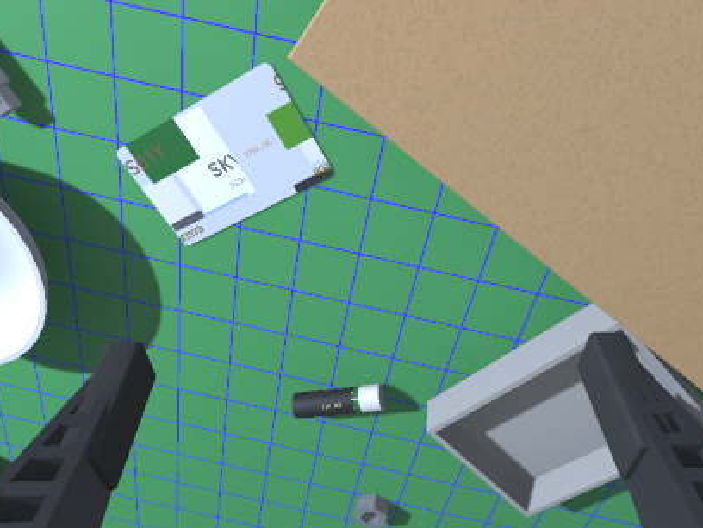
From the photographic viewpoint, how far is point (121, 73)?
0.228 metres

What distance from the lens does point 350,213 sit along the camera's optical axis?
9.70 inches

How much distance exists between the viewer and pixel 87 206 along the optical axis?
0.264 meters

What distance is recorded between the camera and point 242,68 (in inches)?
8.66

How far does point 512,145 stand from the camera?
18.1 cm

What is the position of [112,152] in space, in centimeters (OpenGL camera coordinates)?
(-10.9, 5.1, -24.7)

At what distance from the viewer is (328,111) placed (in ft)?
0.735

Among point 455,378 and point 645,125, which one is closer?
point 645,125

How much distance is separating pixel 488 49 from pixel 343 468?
26.3 centimetres

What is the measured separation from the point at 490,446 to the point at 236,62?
24.1 cm

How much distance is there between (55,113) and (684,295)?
273 millimetres

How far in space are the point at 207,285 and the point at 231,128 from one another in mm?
86

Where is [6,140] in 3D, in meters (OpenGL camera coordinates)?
(-0.159, 0.057, -0.252)

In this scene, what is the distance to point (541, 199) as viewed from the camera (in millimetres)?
189

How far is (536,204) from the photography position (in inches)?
7.50
